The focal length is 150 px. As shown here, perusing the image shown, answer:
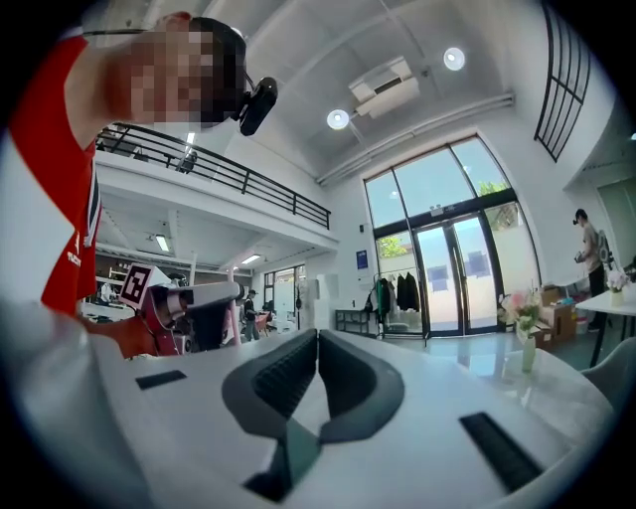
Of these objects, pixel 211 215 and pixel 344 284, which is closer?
pixel 211 215

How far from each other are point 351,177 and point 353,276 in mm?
3016

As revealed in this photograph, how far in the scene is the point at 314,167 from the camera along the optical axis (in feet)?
14.919

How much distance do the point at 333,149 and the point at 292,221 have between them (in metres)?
3.246

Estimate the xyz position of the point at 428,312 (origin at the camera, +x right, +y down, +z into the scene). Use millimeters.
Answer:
(2270, 1228, 2627)

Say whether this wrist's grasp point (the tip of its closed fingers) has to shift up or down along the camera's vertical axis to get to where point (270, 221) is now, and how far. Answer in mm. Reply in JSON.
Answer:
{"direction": "up", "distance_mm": 706}

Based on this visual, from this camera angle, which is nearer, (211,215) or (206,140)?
(211,215)

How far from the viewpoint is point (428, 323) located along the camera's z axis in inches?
100.99

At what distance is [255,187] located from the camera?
116.44 inches

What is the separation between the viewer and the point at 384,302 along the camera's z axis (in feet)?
9.206

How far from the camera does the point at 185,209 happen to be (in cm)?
187.2

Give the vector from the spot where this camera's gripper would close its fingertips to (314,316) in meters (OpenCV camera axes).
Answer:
(-0.147, 1.580, 3.633)

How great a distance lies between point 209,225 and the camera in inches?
109.26

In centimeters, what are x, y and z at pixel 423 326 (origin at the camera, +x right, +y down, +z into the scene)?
(216.8, 152.2, 260.2)

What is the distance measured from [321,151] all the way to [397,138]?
247.4 cm

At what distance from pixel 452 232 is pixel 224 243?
218.58 inches

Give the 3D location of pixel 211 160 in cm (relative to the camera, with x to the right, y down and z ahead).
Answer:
(-229.7, -197.0, 243.7)

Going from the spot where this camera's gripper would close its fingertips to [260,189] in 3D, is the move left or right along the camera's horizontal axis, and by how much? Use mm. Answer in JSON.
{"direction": "left", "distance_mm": 1325}

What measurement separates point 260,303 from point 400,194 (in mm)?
6526

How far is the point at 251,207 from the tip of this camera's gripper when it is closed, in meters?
2.881

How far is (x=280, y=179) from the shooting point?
361.1cm

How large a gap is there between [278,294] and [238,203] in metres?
4.213

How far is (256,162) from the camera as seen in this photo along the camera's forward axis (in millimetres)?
3218

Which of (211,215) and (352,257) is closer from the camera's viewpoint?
(211,215)

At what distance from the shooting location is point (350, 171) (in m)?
4.077
